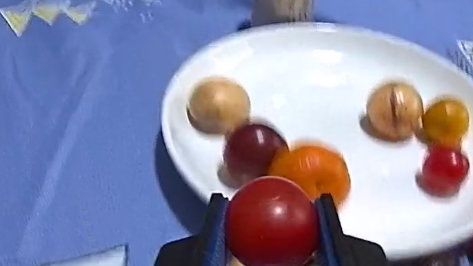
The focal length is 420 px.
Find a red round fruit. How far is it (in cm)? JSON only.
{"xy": [269, 216], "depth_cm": 10.5}
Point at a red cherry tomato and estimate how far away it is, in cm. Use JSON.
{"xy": [446, 167], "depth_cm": 25.7}
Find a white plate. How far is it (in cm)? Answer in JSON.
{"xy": [308, 76], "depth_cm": 37.4}
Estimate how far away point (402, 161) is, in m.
0.295
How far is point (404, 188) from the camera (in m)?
0.273
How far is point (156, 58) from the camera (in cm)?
39.9
